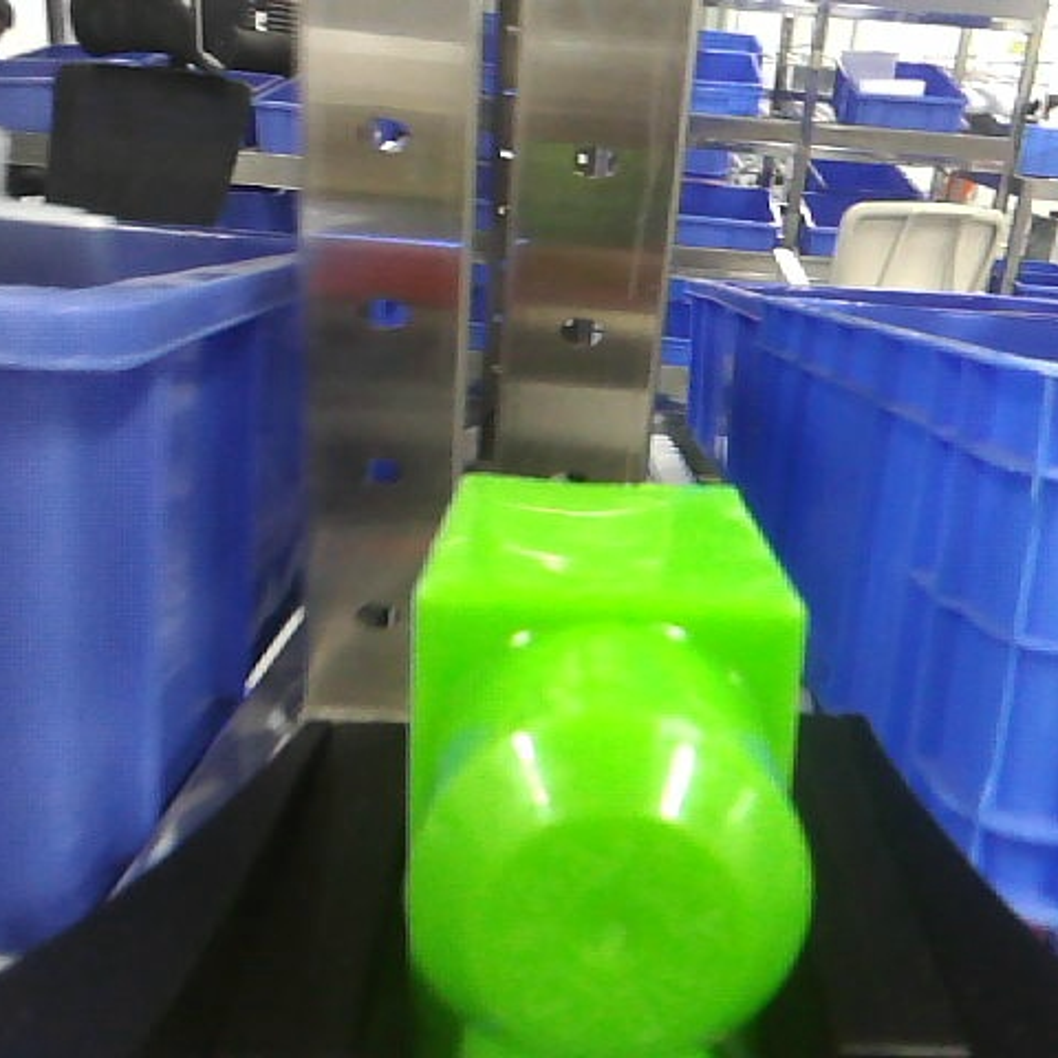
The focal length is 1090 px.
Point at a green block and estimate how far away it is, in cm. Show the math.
Pixel: (602, 664)
Edge pixels: (408, 765), (794, 765)
Size in pixels = 794 − 408 = 386 px
True size ≈ 3.2 cm
Distance from the camera = focal length × true size / size in pixels = 1090 × 3.2 / 386 = 9.0 cm
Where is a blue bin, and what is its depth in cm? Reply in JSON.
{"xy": [1032, 574], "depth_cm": 29.5}
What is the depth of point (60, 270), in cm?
64.8
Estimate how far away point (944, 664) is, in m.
0.339
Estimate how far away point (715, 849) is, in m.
0.076
